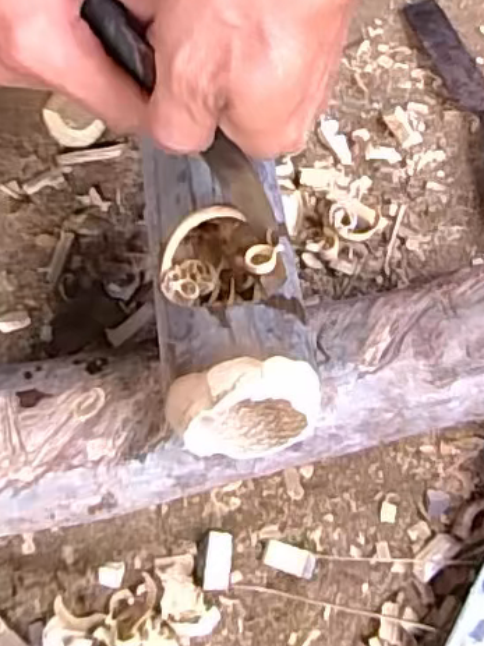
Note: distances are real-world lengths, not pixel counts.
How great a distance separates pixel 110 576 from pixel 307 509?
0.095 m

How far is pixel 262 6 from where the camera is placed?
24.7 centimetres

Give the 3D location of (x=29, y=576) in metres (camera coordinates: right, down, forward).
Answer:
(-0.095, 0.117, 0.387)

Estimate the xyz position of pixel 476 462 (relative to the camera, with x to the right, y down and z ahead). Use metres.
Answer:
(0.119, 0.071, 0.392)

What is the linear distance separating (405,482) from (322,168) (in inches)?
7.54

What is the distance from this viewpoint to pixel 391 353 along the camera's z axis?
355 mm

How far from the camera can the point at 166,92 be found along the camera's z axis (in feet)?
0.887

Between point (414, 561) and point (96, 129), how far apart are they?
0.995ft

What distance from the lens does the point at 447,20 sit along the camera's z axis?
50.4cm

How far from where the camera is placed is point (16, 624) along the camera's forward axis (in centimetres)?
37.9

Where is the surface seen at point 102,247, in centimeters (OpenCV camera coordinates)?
(-7.5, -4.2, 46.1)

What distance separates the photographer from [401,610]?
36.5 centimetres

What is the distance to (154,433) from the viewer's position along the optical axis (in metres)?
0.355

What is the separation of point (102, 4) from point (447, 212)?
0.234 meters

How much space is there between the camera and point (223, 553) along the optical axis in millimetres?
379

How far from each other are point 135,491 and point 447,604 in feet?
0.500

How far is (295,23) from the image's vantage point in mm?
252

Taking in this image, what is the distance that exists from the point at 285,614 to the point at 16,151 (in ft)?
1.007
